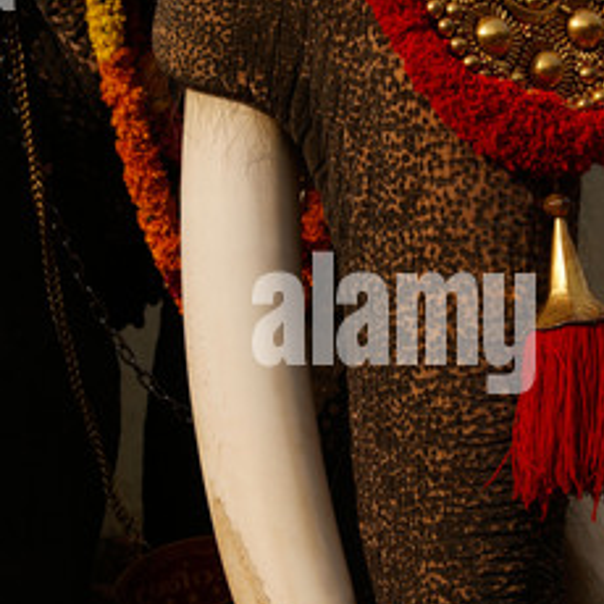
(1) Camera-to-gold finial range (metres)?
Solution: 2.39 meters.
(2) I'd like the real length of the gold finial, please. (Unit: metres)
Solution: 0.13 meters.
